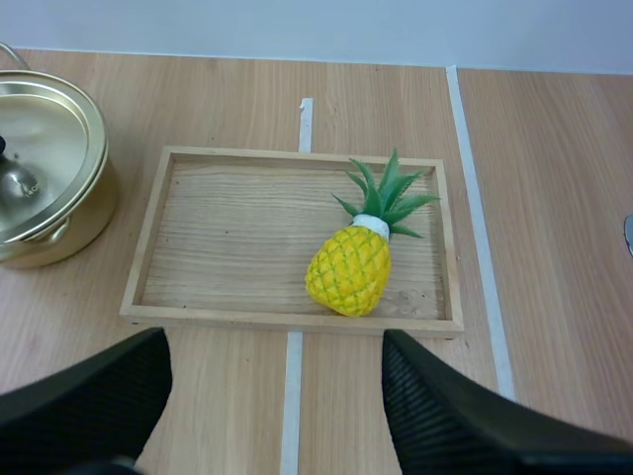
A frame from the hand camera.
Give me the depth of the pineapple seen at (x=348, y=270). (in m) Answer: 0.265m
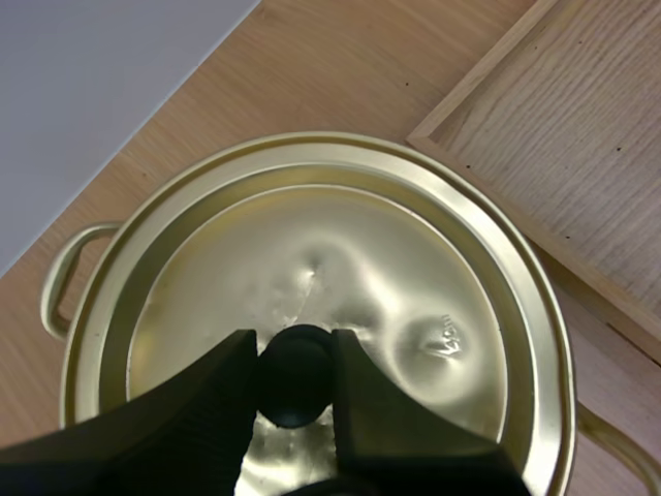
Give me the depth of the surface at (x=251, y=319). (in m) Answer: 0.150m
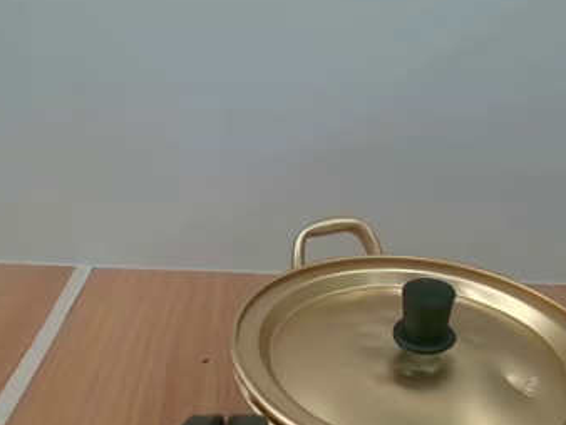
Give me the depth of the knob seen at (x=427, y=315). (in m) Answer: 0.273m
